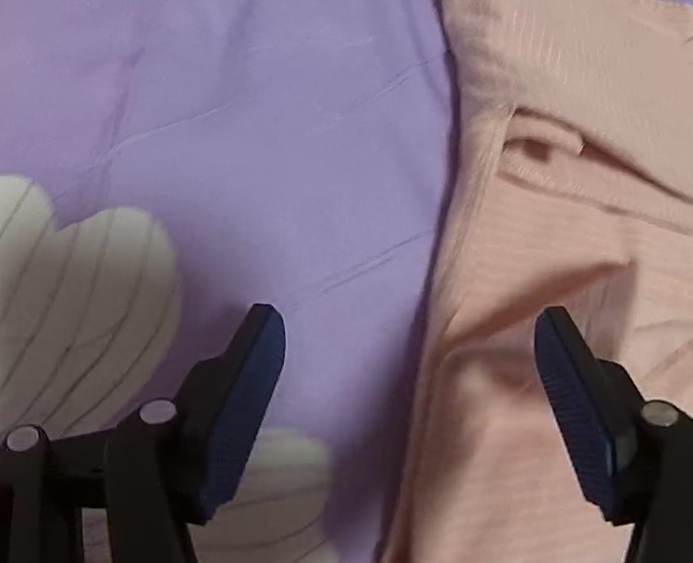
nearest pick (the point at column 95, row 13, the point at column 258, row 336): The point at column 258, row 336
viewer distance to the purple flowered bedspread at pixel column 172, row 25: 15.9 cm
